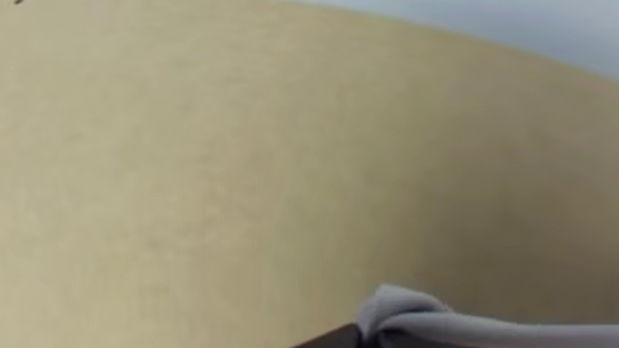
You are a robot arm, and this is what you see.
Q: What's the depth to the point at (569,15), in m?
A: 0.32 meters
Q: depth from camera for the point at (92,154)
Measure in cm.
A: 23 centimeters
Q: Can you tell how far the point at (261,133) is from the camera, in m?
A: 0.25 meters
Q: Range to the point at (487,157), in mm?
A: 260 millimeters
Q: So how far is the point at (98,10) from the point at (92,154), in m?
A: 0.12 meters
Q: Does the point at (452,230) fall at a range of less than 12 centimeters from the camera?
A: no
